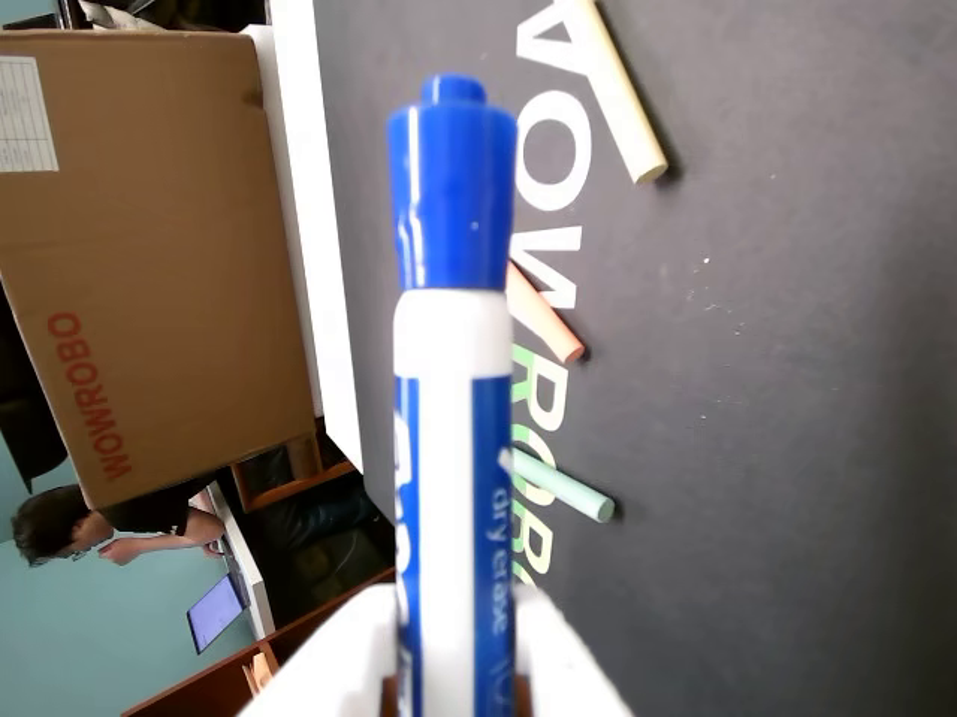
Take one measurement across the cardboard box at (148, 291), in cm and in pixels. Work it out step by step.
Physical size ≈ 40.3 cm
Opposite edges: (106, 31), (180, 481)
Apparent size = sqrt((180 - 106)^2 + (481 - 31)^2) = 456 px
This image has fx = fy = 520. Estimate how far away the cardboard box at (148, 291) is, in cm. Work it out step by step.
Distance from the camera = focal length * physical size / apparent size = 520 * 40.3 / 456 = 46.0 cm
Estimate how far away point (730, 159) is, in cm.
13.5
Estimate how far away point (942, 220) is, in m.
0.10
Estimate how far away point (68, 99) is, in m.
0.39
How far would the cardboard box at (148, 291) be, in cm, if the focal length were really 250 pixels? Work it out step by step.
Distance from the camera = focal length * physical size / apparent size = 250 * 40.3 / 456 = 22.1 cm
